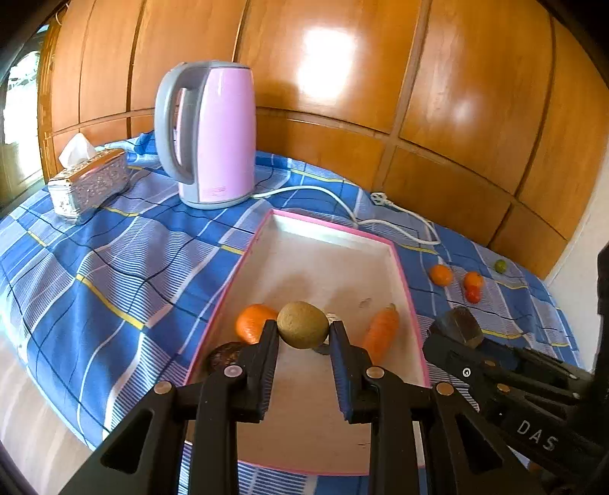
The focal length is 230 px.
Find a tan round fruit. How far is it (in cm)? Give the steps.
Pixel: (303, 325)
Opposite edges: (278, 314), (325, 337)
Span in the image = √((325 - 278)² + (337 - 314)²) = 52 px
Physical span ≈ 2.6 cm
Distance = focal length × physical span / span in the image = 230 × 2.6 / 52 = 11.5 cm
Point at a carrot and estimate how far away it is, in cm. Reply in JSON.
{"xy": [381, 332], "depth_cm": 20.4}
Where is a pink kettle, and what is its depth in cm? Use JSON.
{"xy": [212, 164], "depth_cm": 31.3}
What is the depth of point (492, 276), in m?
0.39
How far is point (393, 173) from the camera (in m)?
0.48
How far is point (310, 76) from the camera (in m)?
0.38
